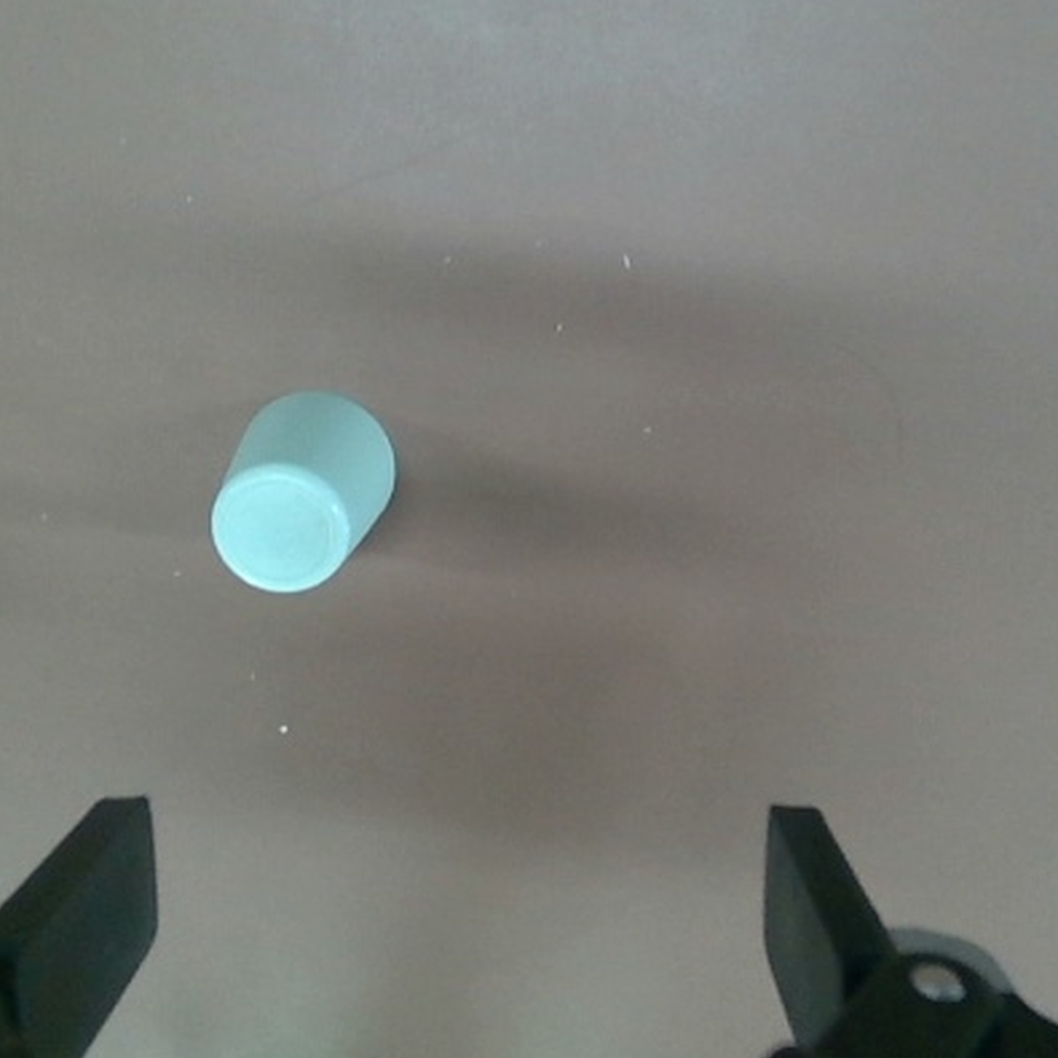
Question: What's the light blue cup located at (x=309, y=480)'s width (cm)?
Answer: The estimated width of the light blue cup located at (x=309, y=480) is 6.2 cm.

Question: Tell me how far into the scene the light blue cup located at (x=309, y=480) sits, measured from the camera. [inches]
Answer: The distance between the lens and the light blue cup located at (x=309, y=480) is 16.2 in.

